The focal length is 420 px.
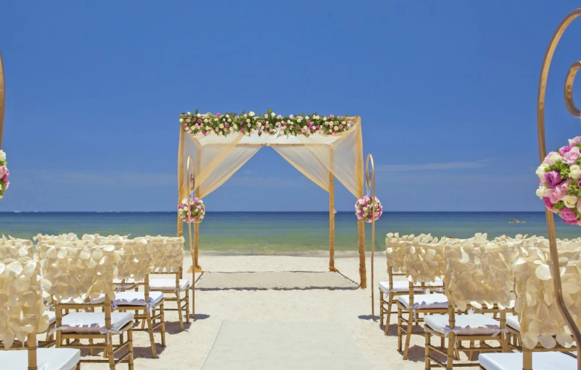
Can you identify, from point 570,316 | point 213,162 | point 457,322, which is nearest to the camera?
point 570,316

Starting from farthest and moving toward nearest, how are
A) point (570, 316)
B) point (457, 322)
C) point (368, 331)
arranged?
point (368, 331) → point (457, 322) → point (570, 316)

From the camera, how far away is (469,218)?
5545 centimetres

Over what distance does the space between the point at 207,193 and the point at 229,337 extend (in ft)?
15.1

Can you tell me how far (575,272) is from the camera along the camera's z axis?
6.96ft

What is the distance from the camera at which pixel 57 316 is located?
10.7 feet

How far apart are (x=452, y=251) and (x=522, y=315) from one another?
978 mm

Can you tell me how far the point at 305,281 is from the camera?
8578 mm

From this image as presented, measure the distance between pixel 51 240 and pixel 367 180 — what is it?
5.00 meters

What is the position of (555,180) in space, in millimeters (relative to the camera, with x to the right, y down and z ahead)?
(1091, -14, 1807)

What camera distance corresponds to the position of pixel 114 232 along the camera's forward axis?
29.4 metres

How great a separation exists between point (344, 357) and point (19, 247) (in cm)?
345

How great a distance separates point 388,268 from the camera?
462cm

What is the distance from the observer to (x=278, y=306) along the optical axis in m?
6.52

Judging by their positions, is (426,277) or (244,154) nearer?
(426,277)

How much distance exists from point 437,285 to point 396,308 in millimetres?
1612

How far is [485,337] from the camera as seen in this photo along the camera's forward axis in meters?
3.34

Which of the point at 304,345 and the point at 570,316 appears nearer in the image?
the point at 570,316

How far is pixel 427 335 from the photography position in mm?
3576

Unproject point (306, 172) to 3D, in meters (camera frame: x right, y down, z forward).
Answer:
(0.33, -0.27, 9.22)

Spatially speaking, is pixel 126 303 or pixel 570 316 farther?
pixel 126 303

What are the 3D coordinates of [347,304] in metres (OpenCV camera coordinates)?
(0.91, 1.94, 6.75)

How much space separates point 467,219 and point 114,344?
53.5 metres
